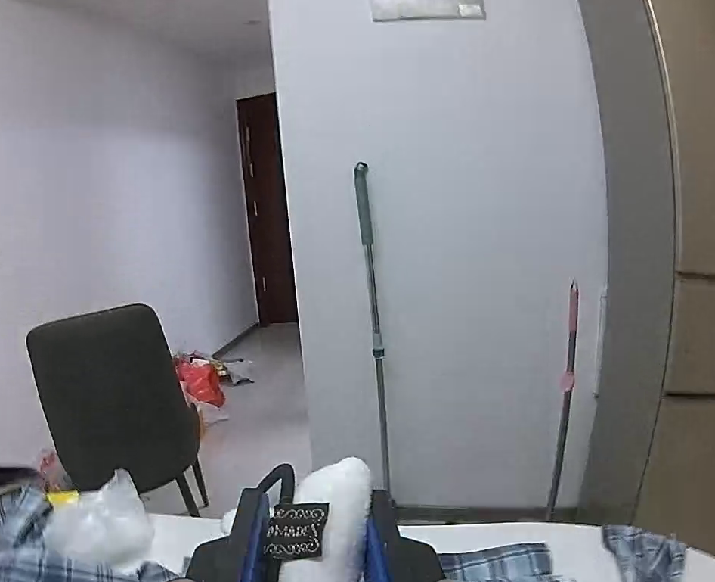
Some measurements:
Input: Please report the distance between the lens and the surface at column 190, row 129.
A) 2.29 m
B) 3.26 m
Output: B
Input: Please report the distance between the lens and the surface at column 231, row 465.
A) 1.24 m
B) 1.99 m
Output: B
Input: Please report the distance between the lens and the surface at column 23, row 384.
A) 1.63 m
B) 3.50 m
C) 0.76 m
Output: A
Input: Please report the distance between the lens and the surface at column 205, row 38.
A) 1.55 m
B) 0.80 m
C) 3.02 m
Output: C
